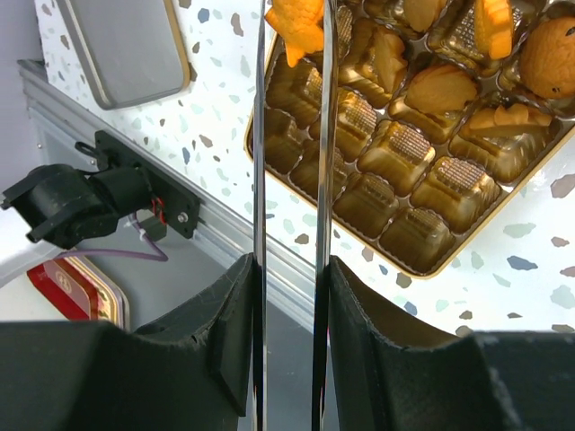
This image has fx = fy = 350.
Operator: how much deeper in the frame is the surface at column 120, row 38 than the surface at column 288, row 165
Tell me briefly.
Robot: The gap is 11.6 centimeters.
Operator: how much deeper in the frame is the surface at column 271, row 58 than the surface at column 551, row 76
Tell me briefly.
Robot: The gap is 7.0 centimeters.
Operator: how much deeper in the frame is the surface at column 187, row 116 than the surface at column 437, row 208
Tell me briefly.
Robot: The gap is 14.8 centimeters.
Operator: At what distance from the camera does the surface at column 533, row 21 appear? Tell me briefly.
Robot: Maybe 18.3 centimeters.
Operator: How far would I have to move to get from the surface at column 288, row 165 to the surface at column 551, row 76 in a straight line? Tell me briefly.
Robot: It's about 17.6 centimeters.
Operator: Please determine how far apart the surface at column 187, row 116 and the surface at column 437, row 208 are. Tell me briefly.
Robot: 28.9 centimeters or so.
